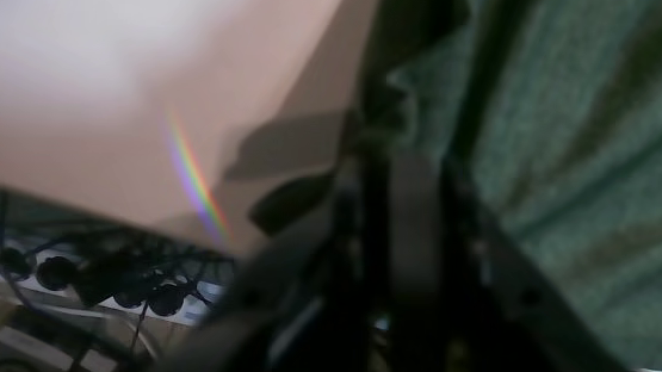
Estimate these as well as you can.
### How far does the spot at pixel [394, 315] lie from the point of view of this shot?
9.8 cm

### The spot at pixel [239, 173] closer than 10 cm to the lens?
no

### Are the camera and the spot at pixel [192, 113] less than 7 cm apart?
no

### Estimate how far from the lens the spot at pixel [243, 80] is.
15.9 cm

### From where this photo was taken, how far away is the spot at pixel [612, 169]?
16.6 cm

### How far from the spot at pixel [610, 130] is the spot at pixel [243, 80]?
9.4 cm

### Estimate the distance from the camera to the spot at pixel [613, 301].
16.7 cm

### Estimate the camera's range to the spot at pixel [610, 130].
16.5 cm

